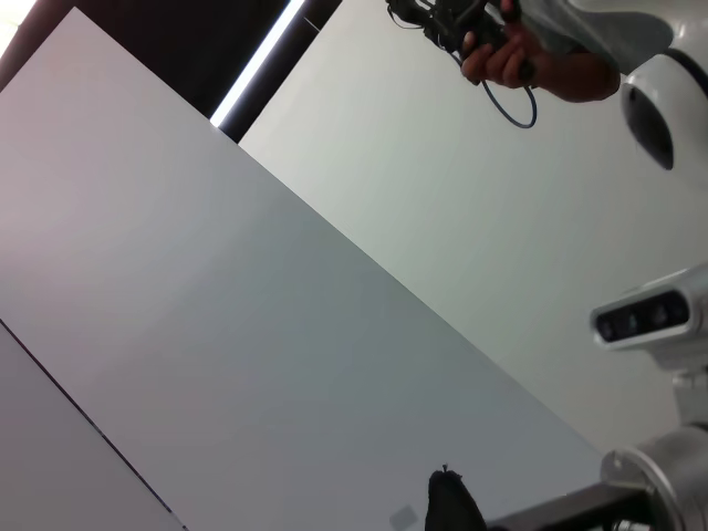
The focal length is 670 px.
**Question:** How far back from the lens is point <129, 188>? A rough figure will do.
**Answer:** 956 millimeters

**Question:** How far back from the lens is point <360, 482>? A rough figure will do.
**Answer:** 782 millimeters

**Question:** How far back from the lens is point <321, 126>? A rough figure will do.
**Answer:** 1974 millimeters

**Question:** How far back from the lens is point <51, 147>? A rough figure will do.
**Answer:** 1010 millimeters

**Question:** How far back from the lens is point <124, 101>? A rough figure will do.
**Answer:** 998 millimeters

**Question:** How far back from the lens is point <201, 303>? A rough figure will do.
**Answer:** 885 millimeters

